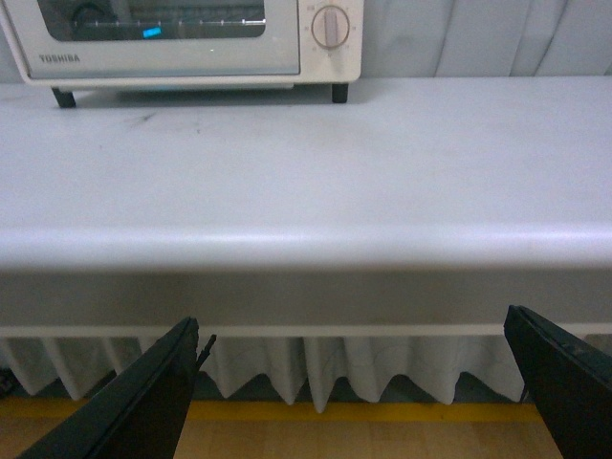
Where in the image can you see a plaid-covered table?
There isn't a plaid-covered table in this view.
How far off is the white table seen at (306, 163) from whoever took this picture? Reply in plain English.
Relative to the camera, the white table seen at (306, 163) sits at a depth of 336 millimeters.
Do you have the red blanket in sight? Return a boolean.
False
